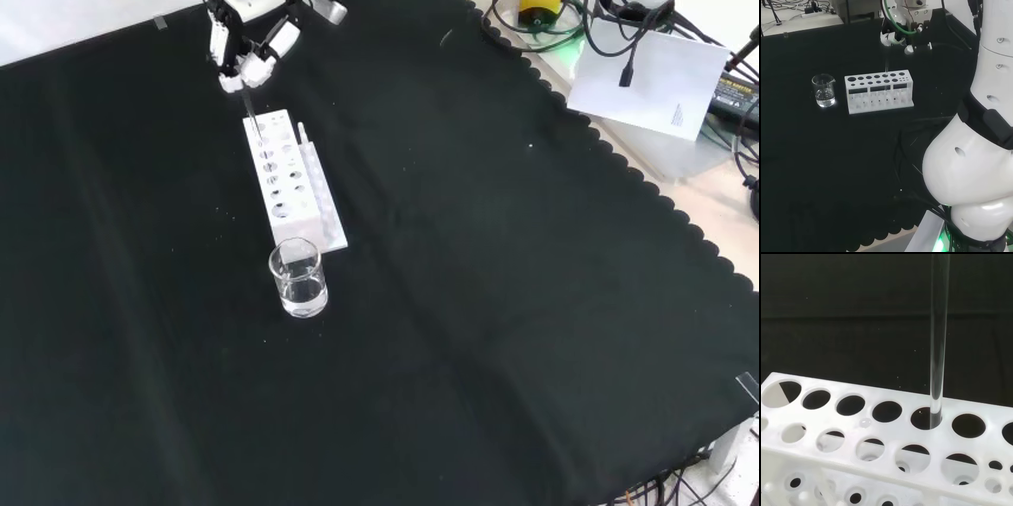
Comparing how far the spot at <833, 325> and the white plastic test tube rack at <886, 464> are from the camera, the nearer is the white plastic test tube rack at <886, 464>.
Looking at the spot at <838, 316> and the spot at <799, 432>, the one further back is the spot at <838, 316>.
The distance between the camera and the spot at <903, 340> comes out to 43.4 centimetres.
